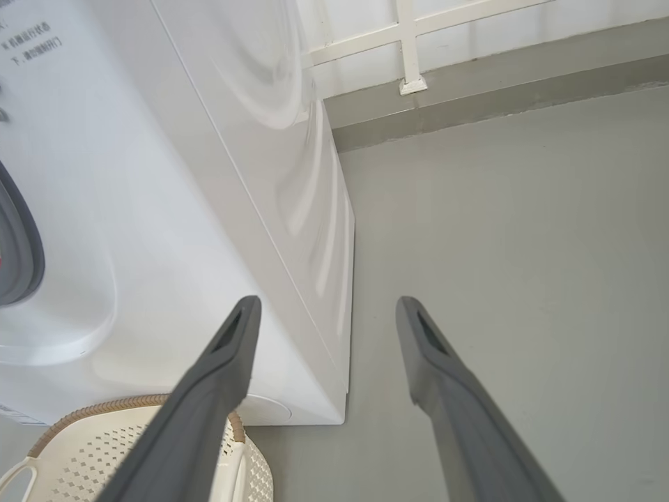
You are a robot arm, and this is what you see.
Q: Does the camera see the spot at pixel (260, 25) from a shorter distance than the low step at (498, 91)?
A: yes
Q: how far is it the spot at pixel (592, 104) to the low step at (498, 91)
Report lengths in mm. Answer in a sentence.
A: The Euclidean distance from the spot at pixel (592, 104) to the low step at (498, 91) measures 213mm.
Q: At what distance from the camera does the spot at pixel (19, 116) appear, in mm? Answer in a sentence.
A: The z-distance from the camera to the spot at pixel (19, 116) is 171mm.
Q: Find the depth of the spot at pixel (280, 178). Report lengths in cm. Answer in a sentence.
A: Along the camera's viewing axis, the spot at pixel (280, 178) is 30.2cm out.
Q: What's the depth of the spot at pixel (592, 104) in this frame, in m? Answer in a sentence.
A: From where the picture was taken, the spot at pixel (592, 104) is about 0.801m away.
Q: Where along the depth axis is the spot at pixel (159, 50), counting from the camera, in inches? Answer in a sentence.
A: The z-distance from the camera to the spot at pixel (159, 50) is 6.2in.
